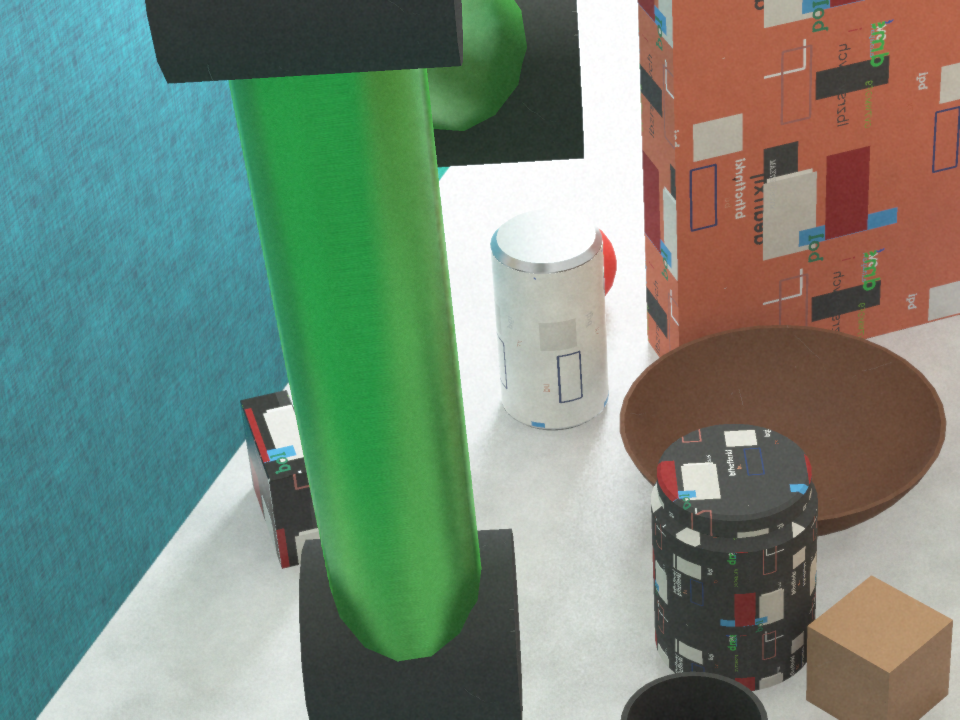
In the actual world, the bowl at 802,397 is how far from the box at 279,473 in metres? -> 0.33
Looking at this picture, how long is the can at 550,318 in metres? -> 0.13
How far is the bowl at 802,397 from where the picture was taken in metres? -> 1.45
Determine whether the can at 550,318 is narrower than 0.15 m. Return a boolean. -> true
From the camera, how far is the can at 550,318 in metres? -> 1.41
